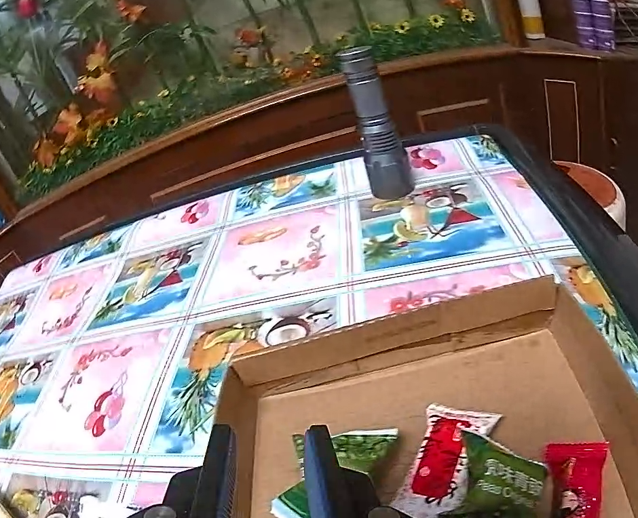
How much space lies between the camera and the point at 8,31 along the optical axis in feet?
3.110

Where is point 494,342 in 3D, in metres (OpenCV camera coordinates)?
(0.109, 0.047, 0.238)

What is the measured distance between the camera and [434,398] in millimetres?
219

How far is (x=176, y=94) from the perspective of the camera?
1.182 m

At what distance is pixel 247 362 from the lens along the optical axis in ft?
0.768

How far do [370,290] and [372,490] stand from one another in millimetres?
230

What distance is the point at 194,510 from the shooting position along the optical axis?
7.4 cm

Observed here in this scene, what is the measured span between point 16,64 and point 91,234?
1001mm

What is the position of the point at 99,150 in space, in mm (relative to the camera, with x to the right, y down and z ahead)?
(-698, -382, 1201)

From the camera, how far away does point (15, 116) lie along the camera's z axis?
1128 millimetres

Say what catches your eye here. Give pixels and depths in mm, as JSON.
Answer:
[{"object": "bright fruit-print cloth", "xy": [271, 261], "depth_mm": 384}, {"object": "grey flashlight", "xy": [374, 131], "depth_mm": 388}, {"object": "shallow cardboard tray", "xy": [611, 375], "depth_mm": 166}]

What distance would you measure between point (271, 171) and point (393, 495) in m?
0.450

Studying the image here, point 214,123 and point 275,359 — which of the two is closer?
point 275,359

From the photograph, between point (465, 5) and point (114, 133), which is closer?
point (465, 5)

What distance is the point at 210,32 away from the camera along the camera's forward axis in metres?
1.092

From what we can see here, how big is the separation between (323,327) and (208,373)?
9.0 cm

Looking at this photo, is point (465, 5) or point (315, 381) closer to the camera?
point (315, 381)

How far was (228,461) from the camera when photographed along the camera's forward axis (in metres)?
0.096
